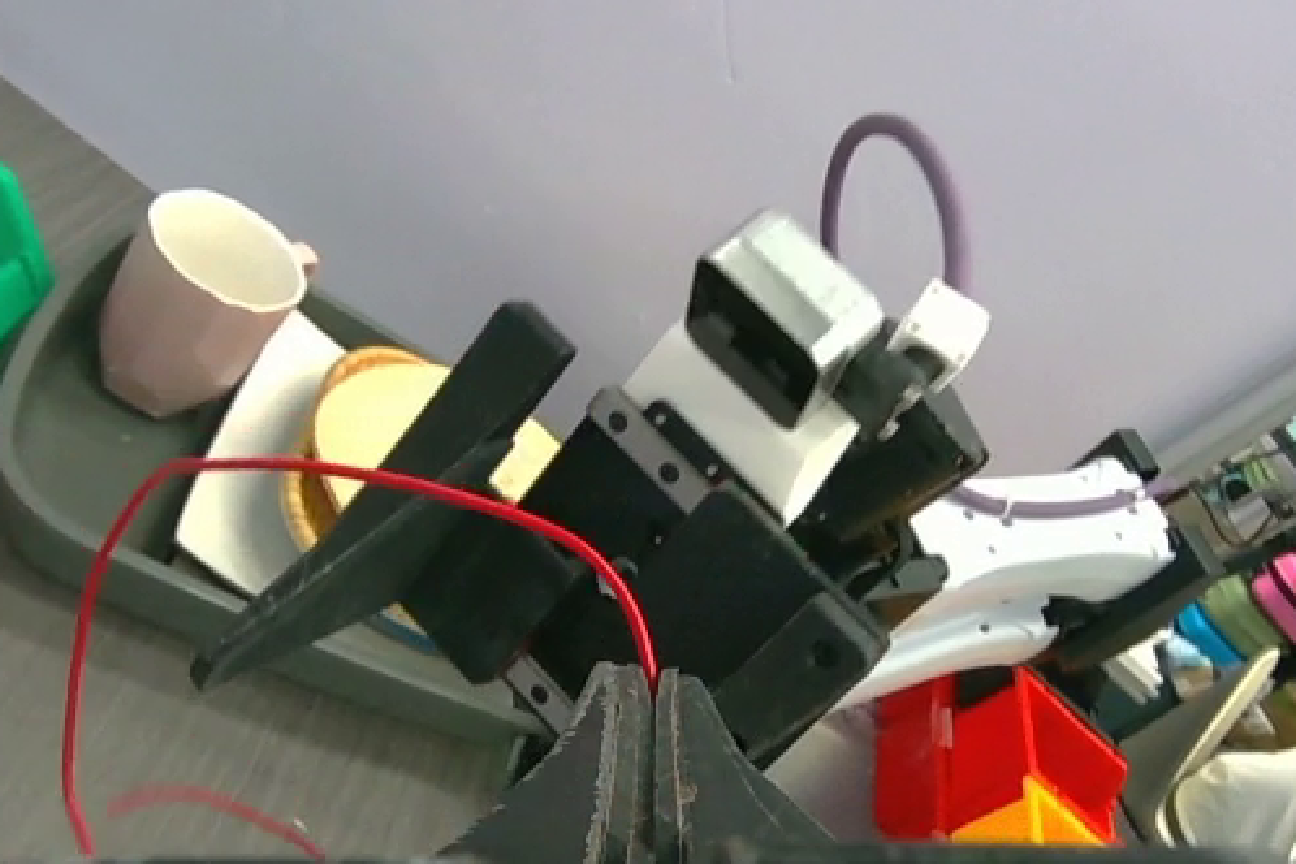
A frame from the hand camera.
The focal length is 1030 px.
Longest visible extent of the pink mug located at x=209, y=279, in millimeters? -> Roughly 124 millimeters
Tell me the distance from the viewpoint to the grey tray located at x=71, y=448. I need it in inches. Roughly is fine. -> Roughly 21 inches
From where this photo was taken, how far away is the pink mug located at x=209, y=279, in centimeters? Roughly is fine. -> Roughly 55 centimeters
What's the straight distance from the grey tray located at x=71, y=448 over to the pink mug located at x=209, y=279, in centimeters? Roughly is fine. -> Roughly 12 centimeters
